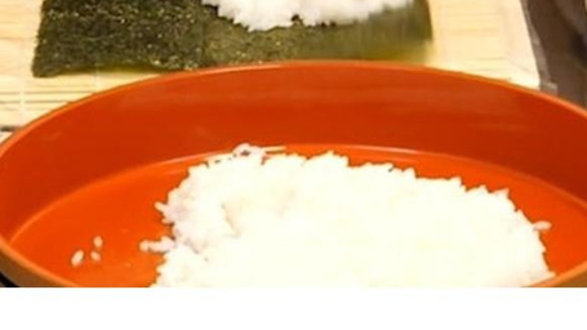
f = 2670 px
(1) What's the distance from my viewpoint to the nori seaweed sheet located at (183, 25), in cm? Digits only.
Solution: 146.2
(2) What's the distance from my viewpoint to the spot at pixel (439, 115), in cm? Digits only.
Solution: 129.4
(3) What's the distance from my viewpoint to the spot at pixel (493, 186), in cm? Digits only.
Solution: 126.6
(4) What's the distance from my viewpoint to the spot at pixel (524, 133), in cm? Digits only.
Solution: 127.1
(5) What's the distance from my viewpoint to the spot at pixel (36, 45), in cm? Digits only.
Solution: 142.6
